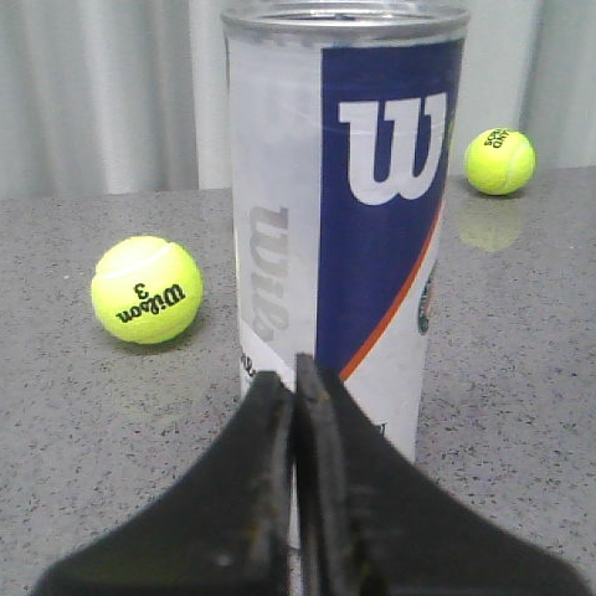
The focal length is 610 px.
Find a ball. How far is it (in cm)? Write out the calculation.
Position in the image: (148, 278)
Edge pixels: (91, 289), (203, 289)
Span in pixels = 203 - 91 = 112 px
Actual span ≈ 6.6 cm
Depth = focal length · actual span / span in pixels = 610 · 6.6 / 112 = 35.9 cm
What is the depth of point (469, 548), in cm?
6.3
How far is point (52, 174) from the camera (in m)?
0.636
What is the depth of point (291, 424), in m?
0.106
